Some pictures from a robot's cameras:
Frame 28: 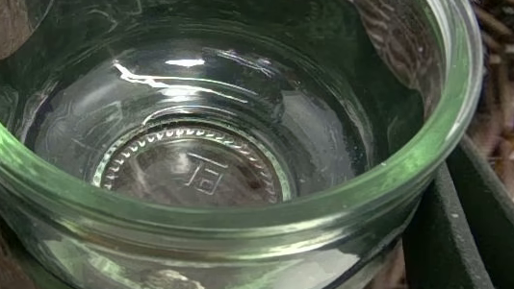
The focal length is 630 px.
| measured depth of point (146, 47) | 13.6 centimetres |
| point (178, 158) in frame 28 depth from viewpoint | 13.7 centimetres |
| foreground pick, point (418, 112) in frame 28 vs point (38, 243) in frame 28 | Point (38, 243) in frame 28 |
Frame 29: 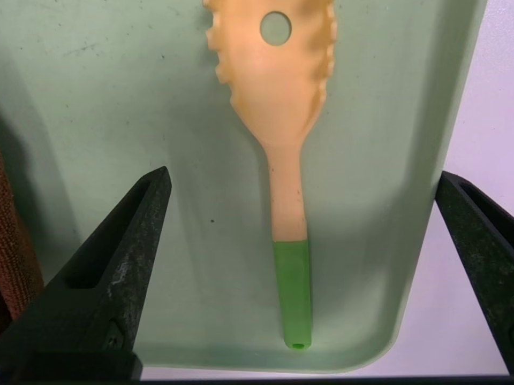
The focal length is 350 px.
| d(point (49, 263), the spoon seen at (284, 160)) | 12.9 centimetres |
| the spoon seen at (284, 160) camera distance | 11.5 centimetres |
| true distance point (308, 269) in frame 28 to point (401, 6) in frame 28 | 5.1 centimetres |
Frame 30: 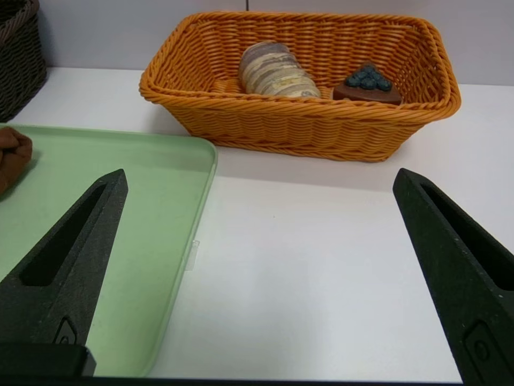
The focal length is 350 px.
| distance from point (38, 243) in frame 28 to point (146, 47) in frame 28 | 6.1 centimetres |
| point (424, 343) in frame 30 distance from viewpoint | 25.8 centimetres |
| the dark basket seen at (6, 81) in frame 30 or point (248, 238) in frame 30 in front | Point (248, 238) in frame 30 |
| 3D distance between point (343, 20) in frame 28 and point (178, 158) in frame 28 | 4.4 centimetres |
